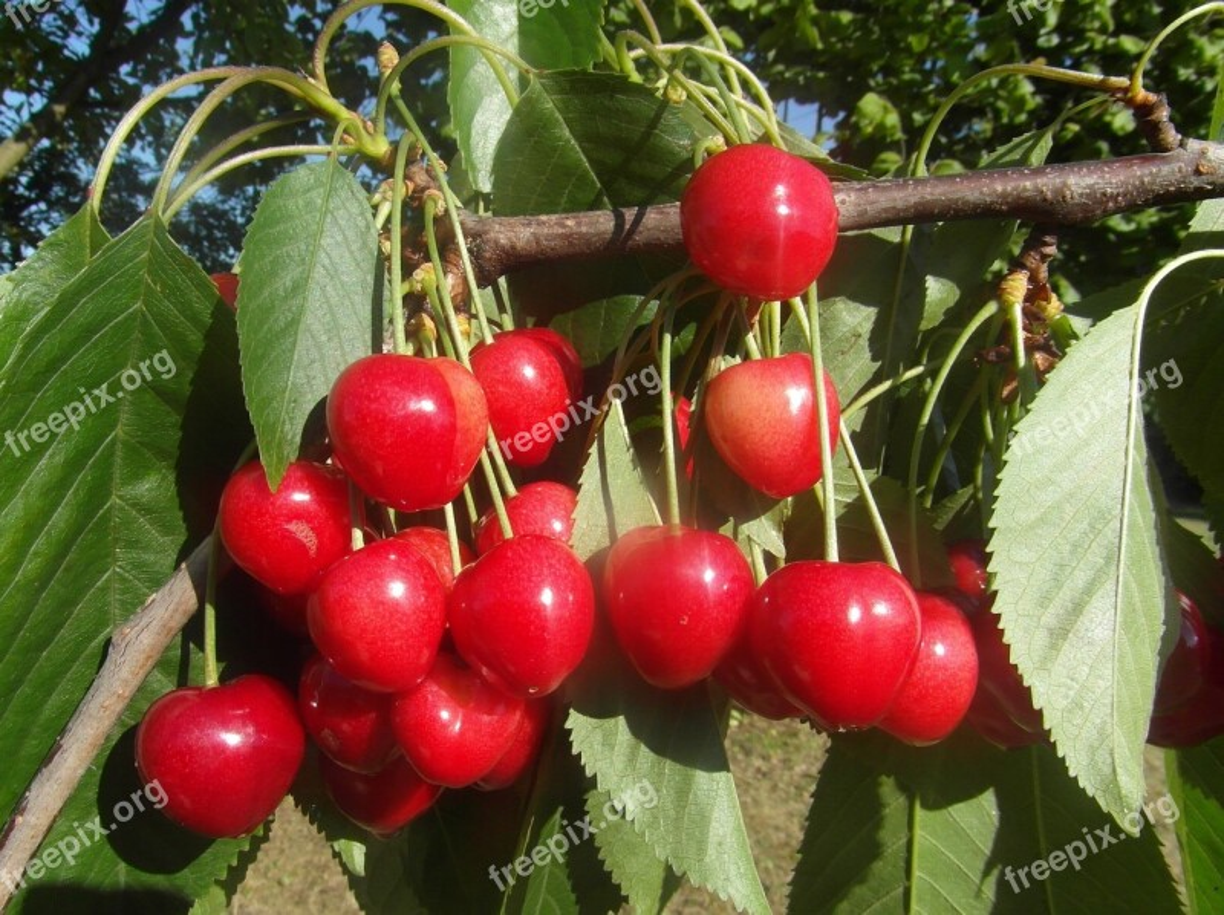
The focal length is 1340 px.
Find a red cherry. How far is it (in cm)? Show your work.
Pixel: (837, 638)
Edges: (776, 571), (894, 700)
Size in the image = √((894 − 776)² + (700 − 571)²) = 175 px
True size ≈ 2.3 cm
Depth = focal length × true size ÷ size in the image = 1340 × 2.3 ÷ 175 = 17.6 cm
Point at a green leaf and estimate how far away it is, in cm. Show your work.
Pixel: (1087, 563)
Edges: (1077, 348), (1119, 820)
Size in the image = √((1119 − 1077)² + (820 − 348)²) = 474 px
True size ≈ 6.8 cm
Depth = focal length × true size ÷ size in the image = 1340 × 6.8 ÷ 474 = 19.2 cm
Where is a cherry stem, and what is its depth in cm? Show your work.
Pixel: (924, 424)
Edges: (915, 586), (989, 302)
Size in the image = √((989 − 915)² + (586 − 302)²) = 293 px
True size ≈ 4.6 cm
Depth = focal length × true size ÷ size in the image = 1340 × 4.6 ÷ 293 = 21.0 cm
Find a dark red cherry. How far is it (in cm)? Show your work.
Pixel: (222, 753)
Edges: (146, 782), (297, 718)
Size in the image = √((297 − 146)² + (782 − 718)²) = 164 px
True size ≈ 2.2 cm
Depth = focal length × true size ÷ size in the image = 1340 × 2.2 ÷ 164 = 18.0 cm
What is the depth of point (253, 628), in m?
0.208
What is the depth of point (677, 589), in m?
0.175
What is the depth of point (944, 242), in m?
0.234
